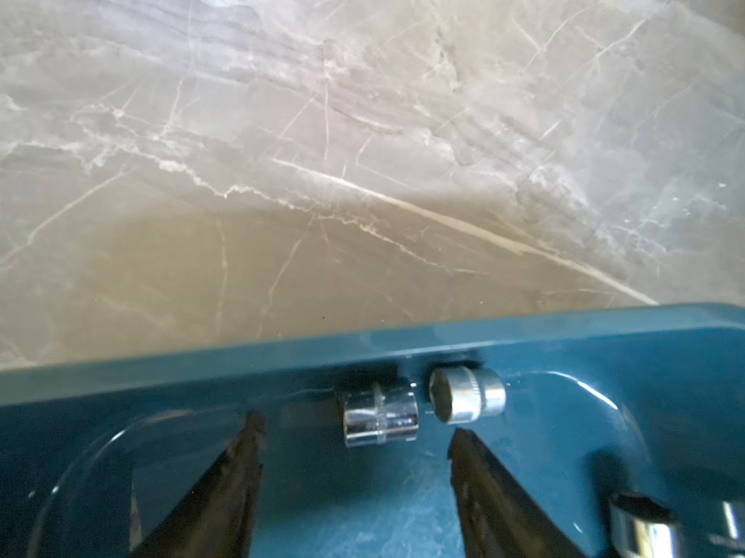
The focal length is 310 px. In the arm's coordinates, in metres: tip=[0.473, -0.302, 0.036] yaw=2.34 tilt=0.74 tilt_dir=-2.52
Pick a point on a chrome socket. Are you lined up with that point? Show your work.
Chrome socket: pixel (378, 419)
Where the gripper would land if lowered vertically: (348, 441)
Offset right in the image ≈ 0.010 m
Offset up in the image ≈ 0.006 m
Image right, in the arm's axes = (cos(yaw), sin(yaw)) = (cos(2.34), sin(2.34)) = (-0.696, 0.718)
Image up, in the arm's axes = (-sin(yaw), cos(yaw)) = (-0.718, -0.696)
Move = offset right × image right + offset up × image up = 0.010 × (-0.696, 0.718) + 0.006 × (-0.718, -0.696) = (-0.011, 0.003) m
Goal = tip + move = (0.473, -0.302) + (-0.011, 0.003) = (0.462, -0.299) m
Length of the move = √((-0.011)² + 0.003²) = 0.011 m
Lined up (within 0.02 m)? 0.011 < 0.02, so yes
